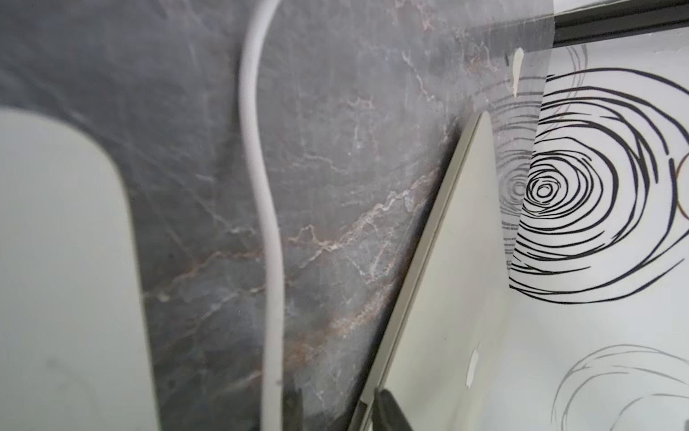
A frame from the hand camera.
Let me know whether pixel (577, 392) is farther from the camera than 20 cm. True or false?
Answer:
true
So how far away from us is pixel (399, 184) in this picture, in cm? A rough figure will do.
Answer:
13 cm
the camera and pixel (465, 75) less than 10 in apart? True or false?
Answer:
true
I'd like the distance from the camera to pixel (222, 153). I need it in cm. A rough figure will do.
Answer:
6 cm
